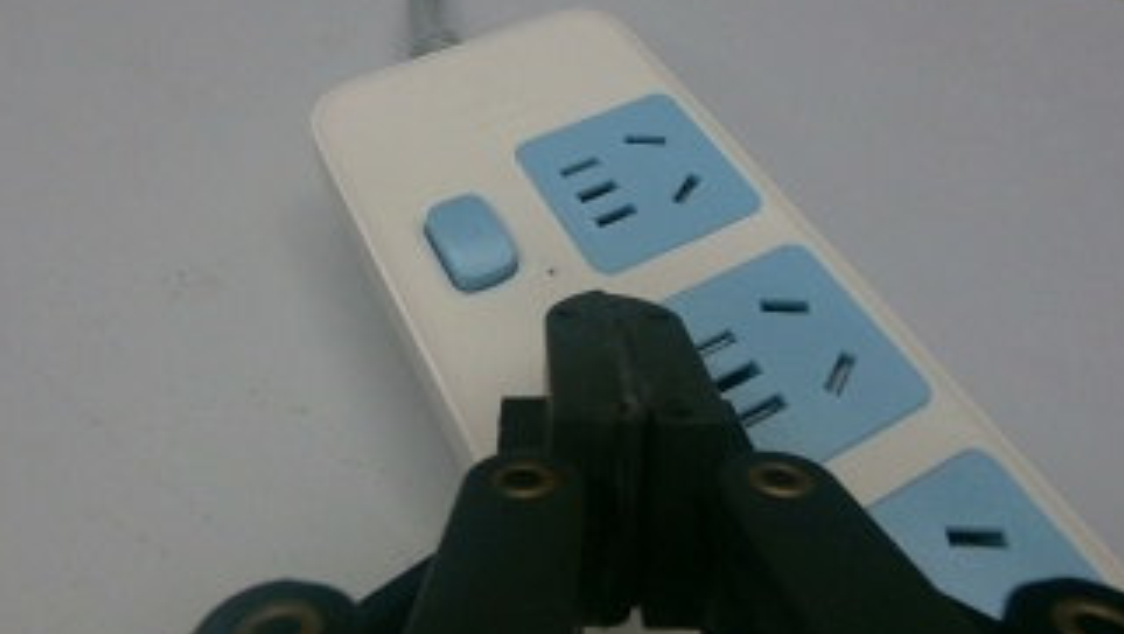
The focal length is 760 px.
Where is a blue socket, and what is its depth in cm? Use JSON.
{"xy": [796, 352], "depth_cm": 11.6}
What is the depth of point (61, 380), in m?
0.147
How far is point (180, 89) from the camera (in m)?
0.193
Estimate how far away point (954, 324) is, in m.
0.155
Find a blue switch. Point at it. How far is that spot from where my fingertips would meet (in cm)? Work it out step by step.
Where the fingertips would meet: at (598, 362), depth: about 11.2 cm
Blue switch: at (474, 243), depth: about 12.5 cm
Ahead = object depth - fingertip depth = 12.5 - 11.2 = 1.3 cm
Right of the fingertips: about -1.9 cm
Down from the fingertips: about -1.9 cm
Total distance = sqrt(ahead^2 + right^2 + down^2) = sqrt(1.3^2 + (-1.9)^2 + (-1.9)^2) = 3.0 cm
